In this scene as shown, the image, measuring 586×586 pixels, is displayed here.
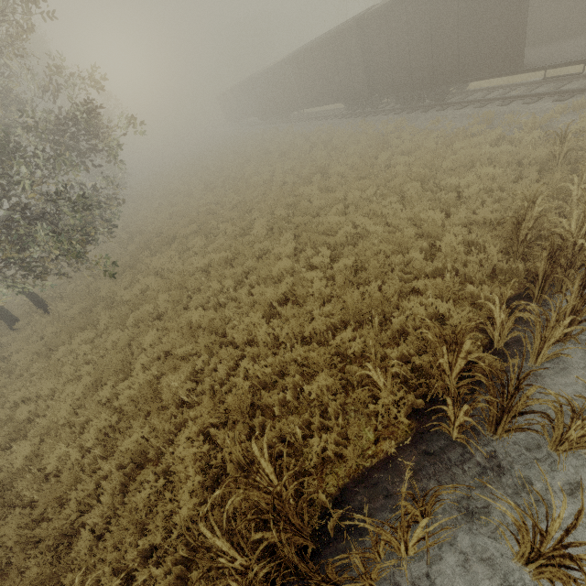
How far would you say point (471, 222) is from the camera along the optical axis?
7.76 meters

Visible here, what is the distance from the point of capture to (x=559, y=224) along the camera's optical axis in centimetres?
670

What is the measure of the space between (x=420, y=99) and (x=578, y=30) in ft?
19.3

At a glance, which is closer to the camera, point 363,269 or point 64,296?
point 363,269

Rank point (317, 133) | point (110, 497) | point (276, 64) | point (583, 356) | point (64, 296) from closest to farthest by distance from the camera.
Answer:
1. point (583, 356)
2. point (110, 497)
3. point (64, 296)
4. point (317, 133)
5. point (276, 64)

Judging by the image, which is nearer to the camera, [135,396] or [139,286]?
[135,396]

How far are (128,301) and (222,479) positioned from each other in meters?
8.51

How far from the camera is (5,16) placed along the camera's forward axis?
8.66 meters

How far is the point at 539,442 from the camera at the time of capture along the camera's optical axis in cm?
394

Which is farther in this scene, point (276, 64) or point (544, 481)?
point (276, 64)

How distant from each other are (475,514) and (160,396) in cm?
596

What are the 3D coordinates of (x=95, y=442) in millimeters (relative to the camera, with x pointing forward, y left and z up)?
(5953, 4009, -3042)

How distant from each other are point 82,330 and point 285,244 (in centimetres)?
788

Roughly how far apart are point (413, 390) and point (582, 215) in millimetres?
3784

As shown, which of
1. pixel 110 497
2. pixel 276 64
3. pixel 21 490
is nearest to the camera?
pixel 110 497

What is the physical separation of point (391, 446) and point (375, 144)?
14.7m

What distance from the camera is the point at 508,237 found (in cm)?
617

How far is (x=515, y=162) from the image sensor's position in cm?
914

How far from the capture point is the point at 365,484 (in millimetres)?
4191

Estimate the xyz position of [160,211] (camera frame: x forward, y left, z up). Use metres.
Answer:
(19.19, 8.66, 5.31)

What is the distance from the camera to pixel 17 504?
19.2ft

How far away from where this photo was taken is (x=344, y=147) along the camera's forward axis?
16.1 m

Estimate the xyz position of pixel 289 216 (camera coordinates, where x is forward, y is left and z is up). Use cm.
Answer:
(1227, 13, 320)
